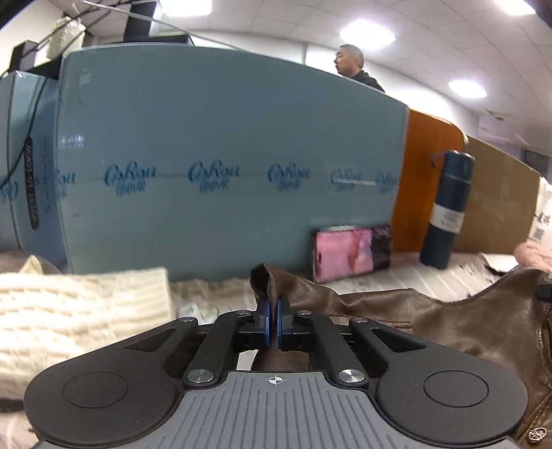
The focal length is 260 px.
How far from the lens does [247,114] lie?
9.70 inches

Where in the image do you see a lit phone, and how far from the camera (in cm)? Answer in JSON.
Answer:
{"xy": [348, 250], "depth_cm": 36.0}

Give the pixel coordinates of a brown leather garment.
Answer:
(431, 318)

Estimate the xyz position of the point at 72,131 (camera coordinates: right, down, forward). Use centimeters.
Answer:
(-19.7, -10.1, 17.3)

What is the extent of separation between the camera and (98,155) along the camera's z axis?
19.5 cm

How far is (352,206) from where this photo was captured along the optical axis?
35.4 centimetres

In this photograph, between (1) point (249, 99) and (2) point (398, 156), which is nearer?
(1) point (249, 99)

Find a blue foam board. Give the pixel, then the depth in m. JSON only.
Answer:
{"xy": [224, 166], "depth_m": 0.257}

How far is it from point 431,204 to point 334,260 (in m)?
0.266

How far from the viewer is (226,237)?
0.286 metres

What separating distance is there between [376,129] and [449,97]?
571.8 centimetres

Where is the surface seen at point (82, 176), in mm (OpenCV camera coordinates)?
(-190, -59, 194)

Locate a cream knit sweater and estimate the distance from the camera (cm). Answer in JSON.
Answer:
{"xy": [69, 314], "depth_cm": 13.8}

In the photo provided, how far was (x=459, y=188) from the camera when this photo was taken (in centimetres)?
37.1

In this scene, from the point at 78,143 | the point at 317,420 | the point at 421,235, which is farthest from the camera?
the point at 421,235

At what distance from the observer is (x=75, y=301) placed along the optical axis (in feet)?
0.495

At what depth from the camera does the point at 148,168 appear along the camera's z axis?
22.3 centimetres

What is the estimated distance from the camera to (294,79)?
251 mm

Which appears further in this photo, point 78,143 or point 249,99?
point 249,99

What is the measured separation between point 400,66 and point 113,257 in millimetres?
4864

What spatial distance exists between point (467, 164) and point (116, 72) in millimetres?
522
